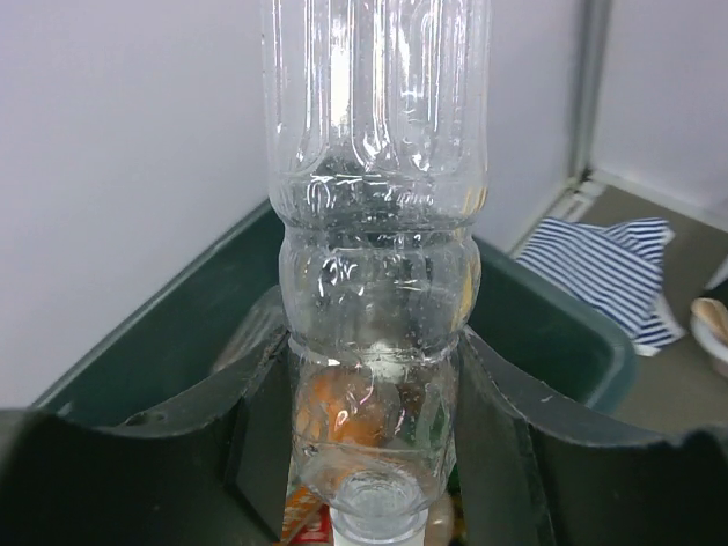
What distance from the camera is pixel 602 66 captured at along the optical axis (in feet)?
1.914

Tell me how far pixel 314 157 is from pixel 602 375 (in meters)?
0.183

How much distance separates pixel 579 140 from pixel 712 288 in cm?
34.1

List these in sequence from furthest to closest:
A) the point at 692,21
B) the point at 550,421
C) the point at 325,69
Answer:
the point at 692,21
the point at 325,69
the point at 550,421

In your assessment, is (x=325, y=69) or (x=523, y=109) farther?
(x=523, y=109)

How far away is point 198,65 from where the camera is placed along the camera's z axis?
28.4 cm

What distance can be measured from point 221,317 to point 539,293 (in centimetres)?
24.7

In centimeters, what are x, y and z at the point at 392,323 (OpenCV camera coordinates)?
(0.8, 1.4, 12.4)

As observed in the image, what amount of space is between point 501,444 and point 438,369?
5.3 centimetres

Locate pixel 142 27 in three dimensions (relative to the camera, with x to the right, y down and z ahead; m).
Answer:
(-0.125, -0.139, 0.255)

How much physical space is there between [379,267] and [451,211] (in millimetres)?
25

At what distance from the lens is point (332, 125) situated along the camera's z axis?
0.392ft

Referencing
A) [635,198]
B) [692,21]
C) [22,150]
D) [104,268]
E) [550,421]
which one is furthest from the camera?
[635,198]

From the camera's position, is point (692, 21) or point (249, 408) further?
point (692, 21)

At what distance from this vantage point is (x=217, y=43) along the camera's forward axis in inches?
11.19

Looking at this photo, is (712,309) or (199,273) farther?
(712,309)

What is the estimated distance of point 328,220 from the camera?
125mm

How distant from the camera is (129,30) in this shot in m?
0.252

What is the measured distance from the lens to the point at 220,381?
95 millimetres

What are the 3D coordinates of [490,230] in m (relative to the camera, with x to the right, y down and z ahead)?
(0.180, -0.060, 0.642)

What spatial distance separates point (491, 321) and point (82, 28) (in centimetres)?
30.0

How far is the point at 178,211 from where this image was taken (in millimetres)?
322

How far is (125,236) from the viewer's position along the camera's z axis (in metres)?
0.305
